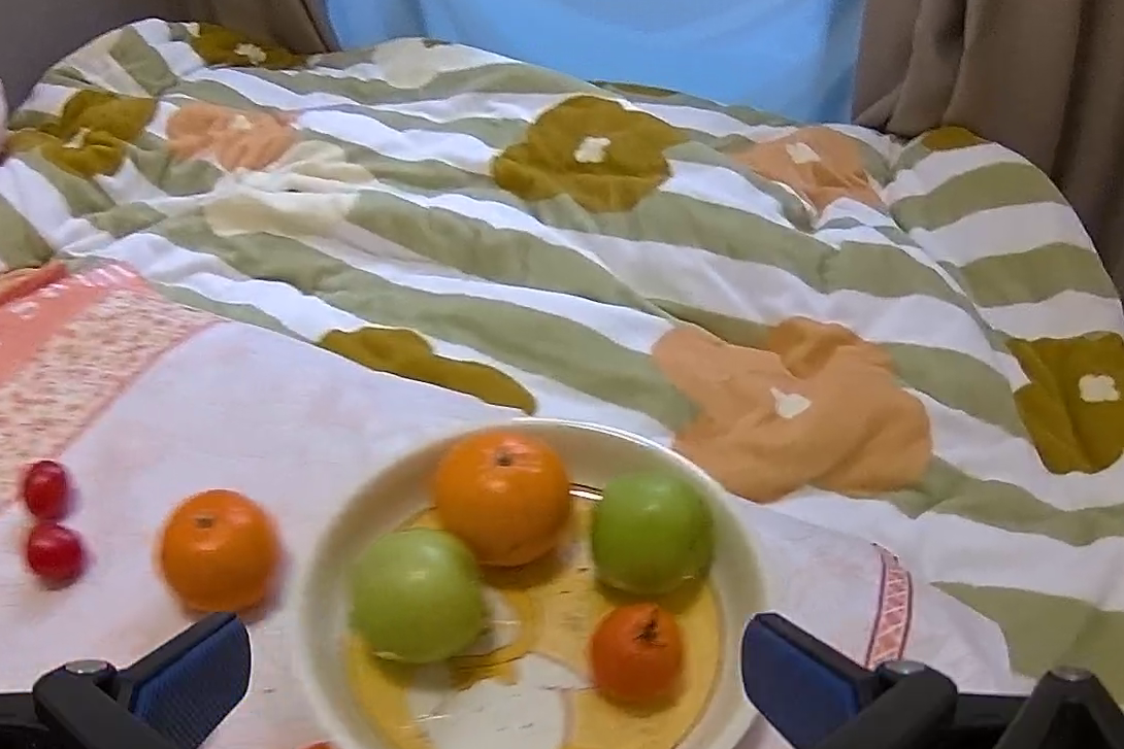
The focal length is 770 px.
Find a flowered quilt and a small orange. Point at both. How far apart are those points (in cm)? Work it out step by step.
Flowered quilt: at (882, 336), depth ≈ 70.0 cm
Small orange: at (498, 485), depth ≈ 32.0 cm
Offset in the image plane ≈ 40.9 cm
Depth offset = 70.0 - 32.0 = 38.0 cm
Straight-line distance = sqrt(offset in the image plane^2 + depth offset^2) = sqrt(40.9^2 + 38.0^2) = 55.8 cm
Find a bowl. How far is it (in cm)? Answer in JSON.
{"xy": [389, 499], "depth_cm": 35.3}
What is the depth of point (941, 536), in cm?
54.7
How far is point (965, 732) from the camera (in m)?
0.075
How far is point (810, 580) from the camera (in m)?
0.333
